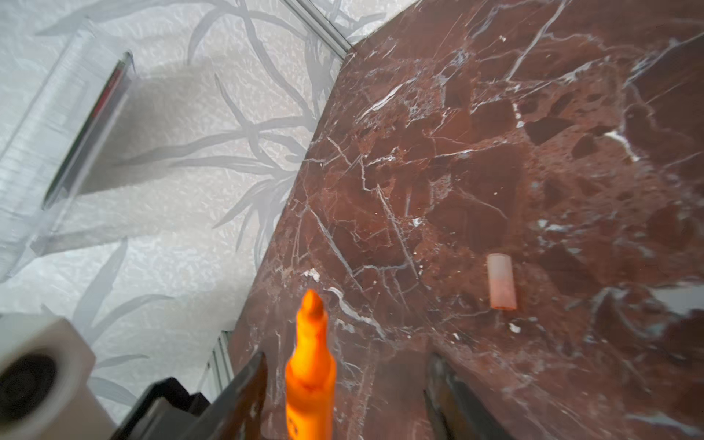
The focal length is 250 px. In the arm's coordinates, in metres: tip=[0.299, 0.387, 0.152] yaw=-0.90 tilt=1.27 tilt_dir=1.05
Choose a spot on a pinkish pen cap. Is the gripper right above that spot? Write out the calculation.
Pinkish pen cap: at (502, 290)
Going straight down, the gripper lands at: (494, 383)
Gap right in the picture ≈ 0.028 m
Gap up in the picture ≈ 0.051 m
Picture right, in the arm's axes = (cos(yaw), sin(yaw)) = (cos(-0.90), sin(-0.90)) = (0.622, -0.783)
Picture up, in the arm's axes = (-sin(yaw), cos(yaw)) = (0.783, 0.622)
Move = gap right × picture right + gap up × picture up = 0.028 × (0.622, -0.783) + 0.051 × (0.783, 0.622) = (0.057, 0.010) m
Goal = tip + move = (0.299, 0.387) + (0.057, 0.010) = (0.356, 0.397) m
Length of the move = √(0.057² + 0.010²) = 0.058 m
Lined up (within 0.02 m)? 0.058 ≥ 0.02, so no
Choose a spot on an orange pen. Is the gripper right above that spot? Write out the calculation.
Orange pen: at (311, 369)
Going straight down, the gripper lands at: (494, 383)
Gap right in the picture ≈ 0.018 m (measured parallel to the ground, though from here the point appears left of the landing spot)
Gap up in the picture ≈ -0.005 m (measured parallel to the ground, though from here the point appears above the landing spot)
Picture right, in the arm's axes = (cos(yaw), sin(yaw)) = (cos(-0.90), sin(-0.90)) = (0.622, -0.783)
Picture up, in the arm's axes = (-sin(yaw), cos(yaw)) = (0.783, 0.622)
Move = gap right × picture right + gap up × picture up = 0.018 × (0.622, -0.783) + (-0.005) × (0.783, 0.622) = (0.007, -0.017) m
Goal = tip + move = (0.299, 0.387) + (0.007, -0.017) = (0.306, 0.370) m
Length of the move = √(0.007² + (-0.017)²) = 0.018 m
Lined up (within 0.02 m)? 0.018 < 0.02, so yes
